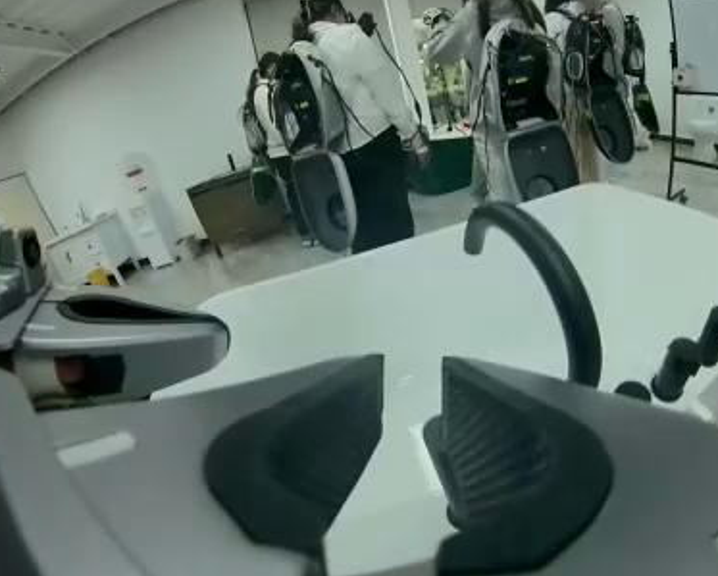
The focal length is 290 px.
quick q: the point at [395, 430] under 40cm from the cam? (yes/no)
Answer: No.
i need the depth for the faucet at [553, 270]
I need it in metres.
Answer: 0.161m.
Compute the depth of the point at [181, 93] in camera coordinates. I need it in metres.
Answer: 2.435m.
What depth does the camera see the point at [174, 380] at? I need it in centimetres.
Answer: 13.0cm.
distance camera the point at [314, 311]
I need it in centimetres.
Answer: 87.0cm.
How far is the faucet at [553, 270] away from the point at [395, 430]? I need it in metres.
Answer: 0.825m.
